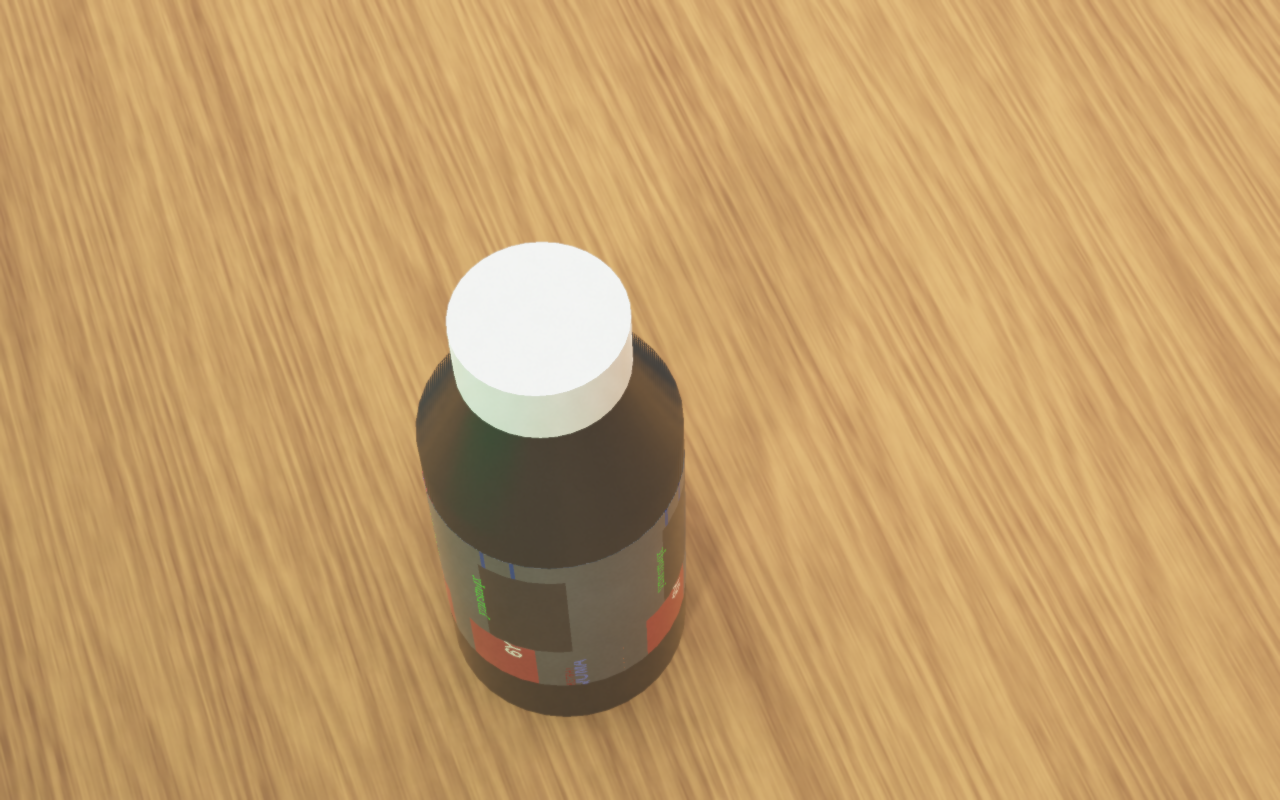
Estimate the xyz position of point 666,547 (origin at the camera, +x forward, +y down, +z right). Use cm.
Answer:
(40.9, 2.7, 0.5)

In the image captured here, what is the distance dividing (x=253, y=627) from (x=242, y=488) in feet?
0.107

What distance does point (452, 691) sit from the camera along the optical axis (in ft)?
1.472

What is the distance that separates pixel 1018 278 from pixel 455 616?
0.150 meters

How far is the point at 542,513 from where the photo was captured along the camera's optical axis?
14.95 inches

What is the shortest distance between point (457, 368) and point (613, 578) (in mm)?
55

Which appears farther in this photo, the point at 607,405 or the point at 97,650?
the point at 97,650

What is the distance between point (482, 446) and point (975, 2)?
0.221 metres

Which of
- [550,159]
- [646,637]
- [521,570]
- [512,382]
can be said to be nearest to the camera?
[512,382]

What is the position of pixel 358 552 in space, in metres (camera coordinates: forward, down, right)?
(0.466, 0.031, -0.058)

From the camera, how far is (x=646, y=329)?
49.3 centimetres

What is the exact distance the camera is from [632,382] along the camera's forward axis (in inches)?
14.92

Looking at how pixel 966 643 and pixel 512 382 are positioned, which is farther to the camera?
pixel 966 643

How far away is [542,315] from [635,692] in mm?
107

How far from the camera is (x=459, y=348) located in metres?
0.364

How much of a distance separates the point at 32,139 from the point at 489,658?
0.595 feet

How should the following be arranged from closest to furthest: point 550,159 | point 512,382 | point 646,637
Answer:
1. point 512,382
2. point 646,637
3. point 550,159

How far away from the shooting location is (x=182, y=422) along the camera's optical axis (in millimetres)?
483

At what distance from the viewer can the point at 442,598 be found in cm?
46.0

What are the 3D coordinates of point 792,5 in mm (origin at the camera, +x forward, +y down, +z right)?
(541, -94, 36)

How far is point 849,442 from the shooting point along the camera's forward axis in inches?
18.78

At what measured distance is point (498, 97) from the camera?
52.8 centimetres

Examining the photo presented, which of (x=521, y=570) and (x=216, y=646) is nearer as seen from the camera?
(x=521, y=570)
